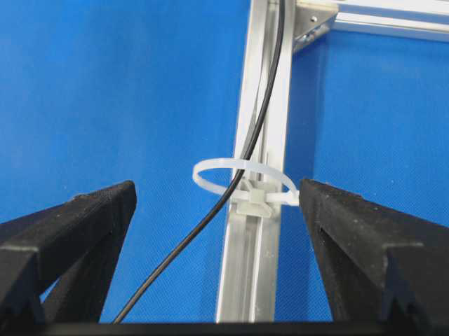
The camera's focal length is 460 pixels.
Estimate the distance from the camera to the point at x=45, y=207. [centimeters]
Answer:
The camera sees the point at x=45, y=207 at a depth of 27.5 cm.
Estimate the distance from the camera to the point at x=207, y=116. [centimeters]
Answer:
The camera sees the point at x=207, y=116 at a depth of 30.0 cm.
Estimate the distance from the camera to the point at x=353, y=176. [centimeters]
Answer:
The camera sees the point at x=353, y=176 at a depth of 28.6 cm.
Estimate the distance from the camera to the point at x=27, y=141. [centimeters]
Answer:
The camera sees the point at x=27, y=141 at a depth of 29.1 cm.
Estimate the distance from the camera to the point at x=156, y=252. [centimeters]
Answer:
The camera sees the point at x=156, y=252 at a depth of 26.7 cm.
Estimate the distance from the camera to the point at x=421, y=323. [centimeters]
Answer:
The camera sees the point at x=421, y=323 at a depth of 7.9 cm.
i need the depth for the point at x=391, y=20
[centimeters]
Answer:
The point at x=391, y=20 sits 31.3 cm from the camera.
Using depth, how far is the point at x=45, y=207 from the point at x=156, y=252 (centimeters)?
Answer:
The point at x=156, y=252 lies at a distance from the point at x=45, y=207 of about 7.3 cm.
